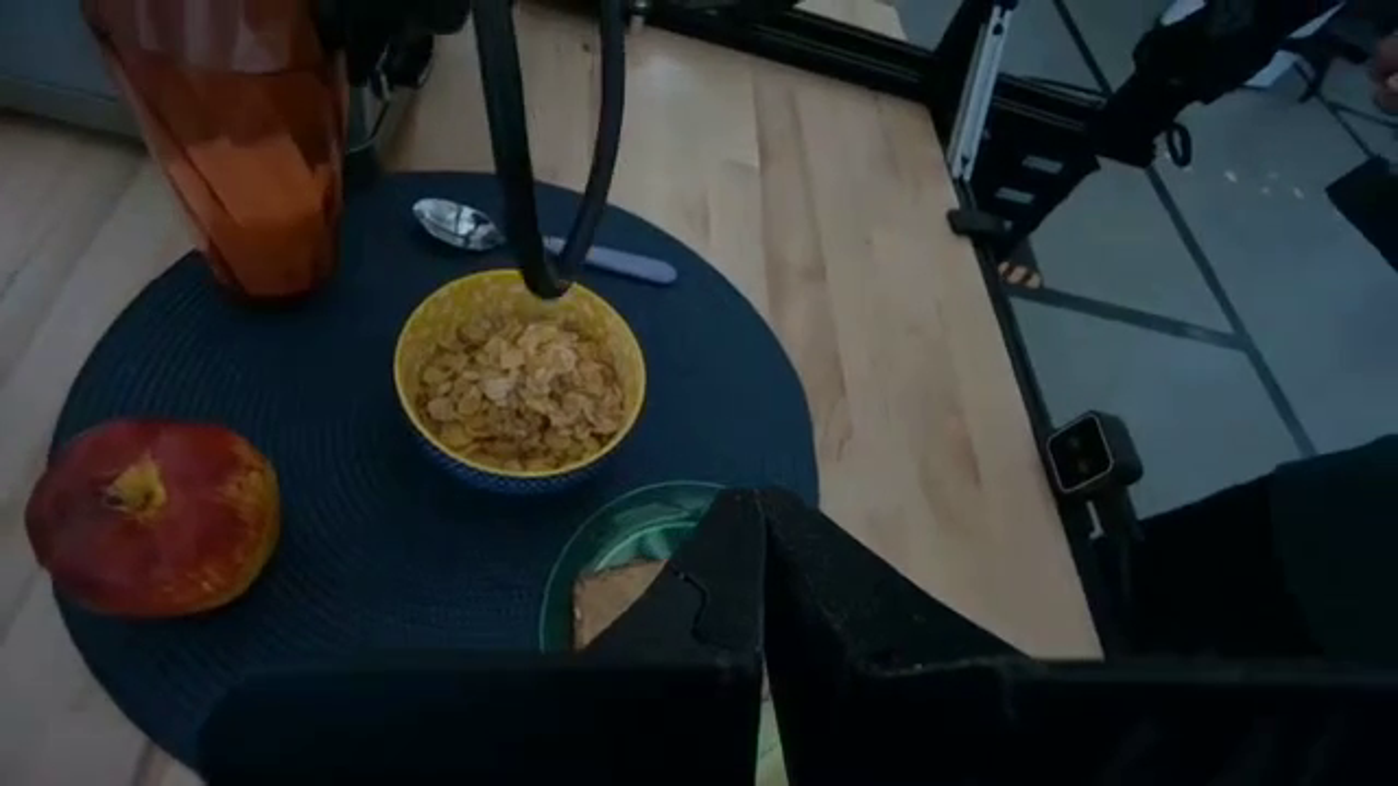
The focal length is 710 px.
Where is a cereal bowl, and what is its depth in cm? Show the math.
Pixel: (488, 298)
Opposite edges: (394, 358), (640, 409)
Span in pixels = sqrt((640 - 394)**2 + (409 - 358)**2) = 251 px
Physical span ~ 12.0 cm
Depth = focal length * physical span / span in pixels = 710 * 12.0 / 251 = 33.9 cm
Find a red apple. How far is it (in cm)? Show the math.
Pixel: (153, 514)
Opposite edges: (152, 422), (152, 616)
Span in pixels = 616 - 422 = 194 px
Physical span ~ 7.0 cm
Depth = focal length * physical span / span in pixels = 710 * 7.0 / 194 = 25.6 cm
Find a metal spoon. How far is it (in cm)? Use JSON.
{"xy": [453, 221], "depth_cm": 43.7}
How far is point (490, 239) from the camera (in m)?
0.448
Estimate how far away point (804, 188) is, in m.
0.591
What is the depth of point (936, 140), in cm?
69.9
